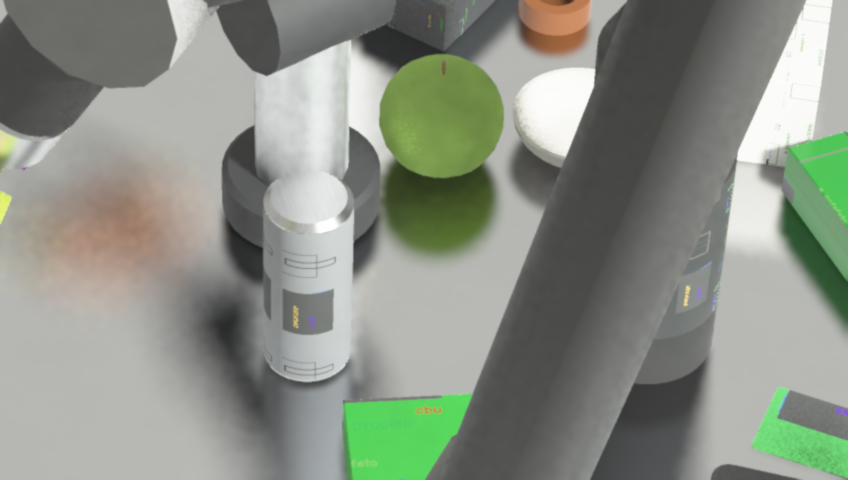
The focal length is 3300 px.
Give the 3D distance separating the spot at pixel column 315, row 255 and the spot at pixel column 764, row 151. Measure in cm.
37 cm.
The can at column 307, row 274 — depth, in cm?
193 cm.
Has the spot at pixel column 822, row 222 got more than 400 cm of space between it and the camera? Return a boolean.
False
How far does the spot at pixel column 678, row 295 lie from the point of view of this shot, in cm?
196 cm.
